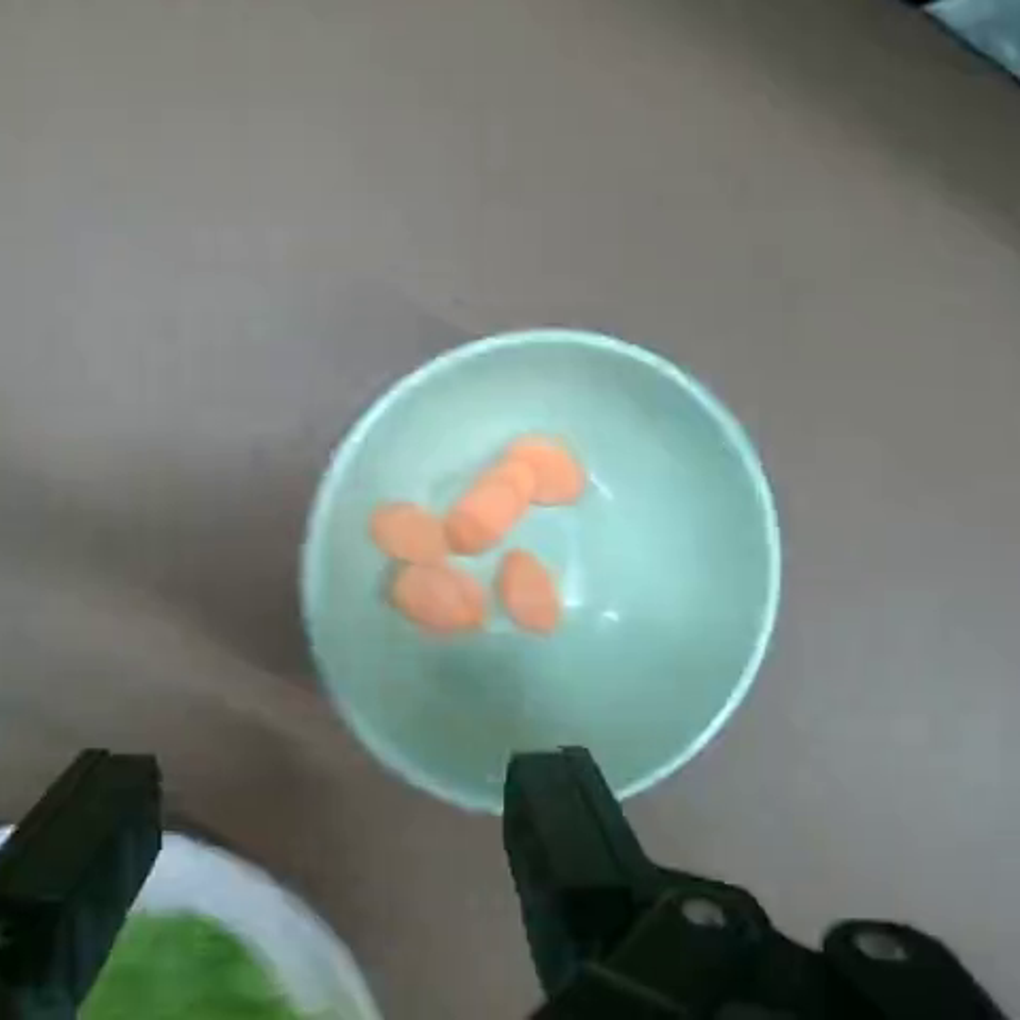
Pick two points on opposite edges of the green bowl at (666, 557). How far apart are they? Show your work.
Actual span ≈ 12.5 cm
Edges: (303, 595), (778, 540)
Apparent span = sqrt((778 - 303)^2 + (595 - 540)^2) = 478 px
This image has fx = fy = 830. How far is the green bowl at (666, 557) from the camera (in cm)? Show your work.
Depth = focal length * actual span / apparent span = 830 * 12.5 / 478 = 21.7 cm
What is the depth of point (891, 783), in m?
0.280
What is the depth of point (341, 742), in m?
0.258
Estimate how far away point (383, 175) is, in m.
0.249
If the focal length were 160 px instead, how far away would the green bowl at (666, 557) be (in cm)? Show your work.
Depth = focal length * actual span / apparent span = 160 * 12.5 / 478 = 4.2 cm
